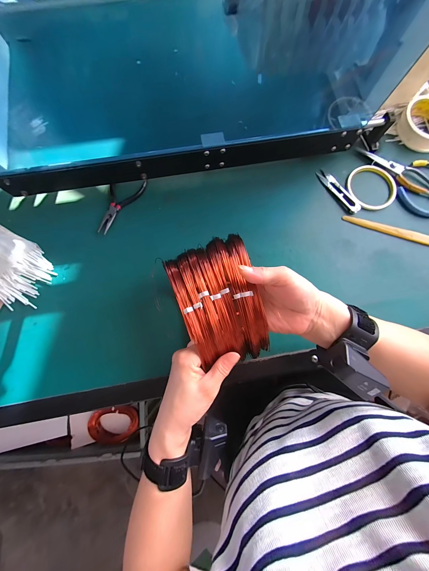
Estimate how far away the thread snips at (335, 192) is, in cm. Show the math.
Edges: (317, 171), (357, 212)
Real span: about 10.5 cm
Span in the image = sqrt((357 - 317)^2 + (212 - 171)^2) = 57 px
Focal length: about 220 px
Depth = focal length * real span / span in the image = 220 * 10.5 / 57 = 40.5 cm
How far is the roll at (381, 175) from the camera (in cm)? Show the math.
Edges: (345, 188), (396, 188)
Real span: about 9.4 cm
Span in the image = 396 - 345 = 51 px
Depth = focal length * real span / span in the image = 220 * 9.4 / 51 = 40.5 cm
